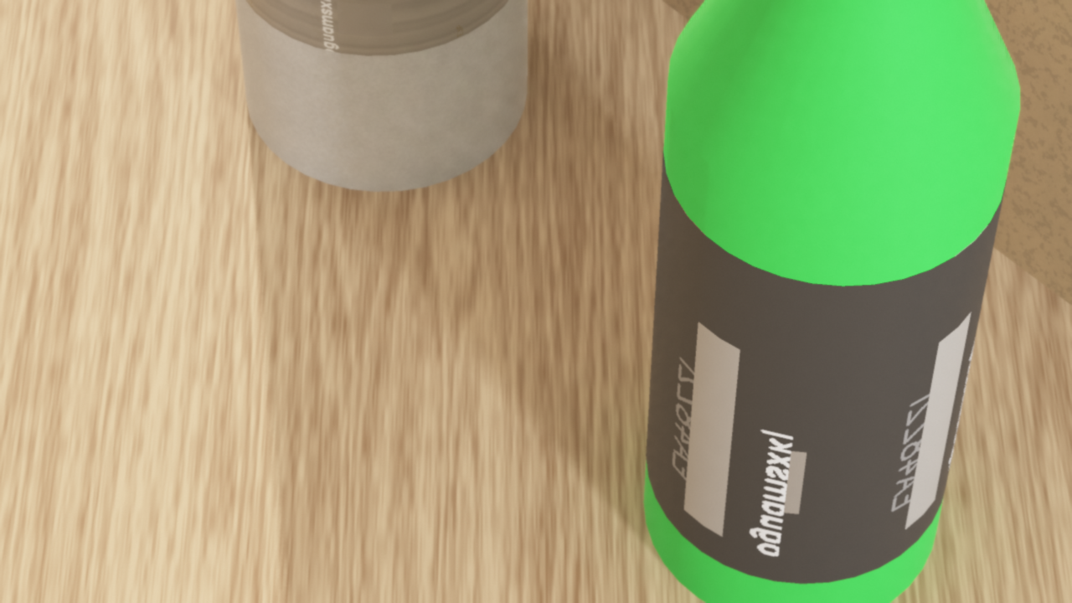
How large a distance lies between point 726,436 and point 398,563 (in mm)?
78

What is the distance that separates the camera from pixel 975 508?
1.752ft

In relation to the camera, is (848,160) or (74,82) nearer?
(848,160)

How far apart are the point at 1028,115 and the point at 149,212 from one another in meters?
0.179

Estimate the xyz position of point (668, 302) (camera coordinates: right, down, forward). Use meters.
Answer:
(0.022, 0.000, 0.473)

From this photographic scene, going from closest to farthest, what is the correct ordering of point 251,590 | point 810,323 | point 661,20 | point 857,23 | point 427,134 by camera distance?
point 857,23
point 810,323
point 251,590
point 427,134
point 661,20

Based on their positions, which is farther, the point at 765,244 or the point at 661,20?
the point at 661,20

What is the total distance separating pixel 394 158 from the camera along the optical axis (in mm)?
577

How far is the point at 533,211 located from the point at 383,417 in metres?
0.060

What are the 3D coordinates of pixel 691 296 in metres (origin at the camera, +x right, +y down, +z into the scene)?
(0.025, -0.001, 0.462)

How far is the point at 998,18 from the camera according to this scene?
0.534 meters

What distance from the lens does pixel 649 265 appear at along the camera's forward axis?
1.877 ft

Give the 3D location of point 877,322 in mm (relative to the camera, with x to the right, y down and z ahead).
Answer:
(54, 3, 449)

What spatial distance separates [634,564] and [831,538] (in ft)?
0.152

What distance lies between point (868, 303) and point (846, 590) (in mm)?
83

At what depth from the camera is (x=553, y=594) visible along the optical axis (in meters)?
0.521

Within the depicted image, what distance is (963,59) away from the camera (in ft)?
1.393

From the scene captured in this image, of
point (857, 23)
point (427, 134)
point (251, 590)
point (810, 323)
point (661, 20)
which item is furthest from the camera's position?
point (661, 20)

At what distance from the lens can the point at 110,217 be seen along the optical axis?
1.902ft

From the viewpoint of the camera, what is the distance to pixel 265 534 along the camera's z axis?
1.738 feet

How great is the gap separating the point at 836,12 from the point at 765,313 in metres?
0.057

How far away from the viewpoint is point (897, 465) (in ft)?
1.585
